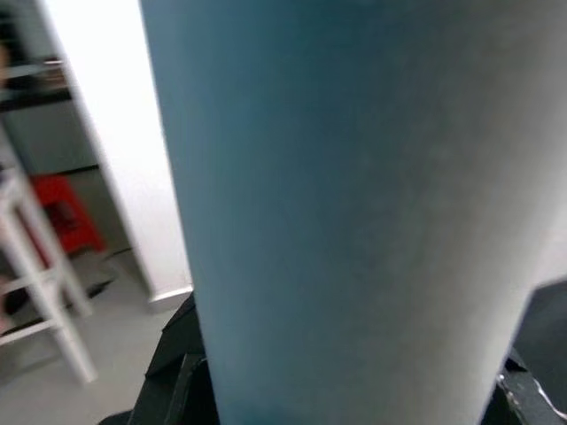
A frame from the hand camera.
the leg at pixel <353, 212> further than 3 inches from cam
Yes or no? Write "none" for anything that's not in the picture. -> no
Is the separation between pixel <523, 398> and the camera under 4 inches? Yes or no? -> yes
